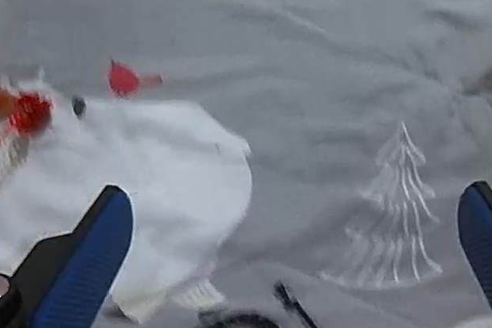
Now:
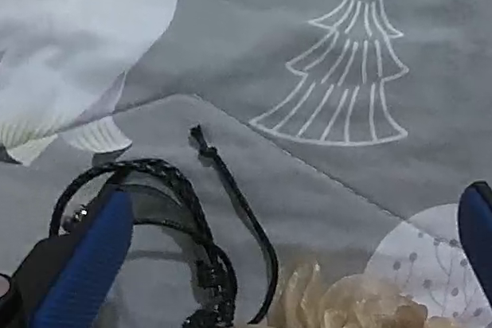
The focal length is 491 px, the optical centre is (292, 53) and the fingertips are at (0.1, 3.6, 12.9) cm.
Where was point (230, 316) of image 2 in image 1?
out of view
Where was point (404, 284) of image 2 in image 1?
out of view
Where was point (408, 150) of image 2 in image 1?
[443, 282]
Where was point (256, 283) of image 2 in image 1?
out of view
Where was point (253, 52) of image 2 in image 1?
[317, 221]
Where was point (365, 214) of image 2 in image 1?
out of view
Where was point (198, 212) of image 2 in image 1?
out of view
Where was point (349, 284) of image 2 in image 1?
out of view
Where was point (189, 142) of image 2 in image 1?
[274, 296]
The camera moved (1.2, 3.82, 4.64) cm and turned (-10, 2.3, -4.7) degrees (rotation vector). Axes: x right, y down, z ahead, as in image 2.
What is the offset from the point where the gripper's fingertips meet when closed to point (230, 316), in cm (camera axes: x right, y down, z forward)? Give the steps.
Same point in image 1: out of view, so can't triangulate
Depth ≈ 13.7 cm
Right of the camera ≈ -1.9 cm
Down from the camera ≈ 8.2 cm
Offset = (right, down, depth) − fingertips = (-1.9, 8.2, 13.7) − (0.1, 3.6, 12.9) = (-2.0, 4.6, 0.8) cm
Between the fingers? no
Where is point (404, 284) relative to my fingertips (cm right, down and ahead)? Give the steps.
Same point in image 1: out of view, so can't triangulate
Depth ≈ 15.2 cm
Right of the camera ≈ 3.9 cm
Down from the camera ≈ 7.9 cm
Offset = (right, down, depth) − fingertips = (3.9, 7.9, 15.2) − (0.1, 3.6, 12.9) = (3.8, 4.3, 2.3) cm
Between the fingers? no
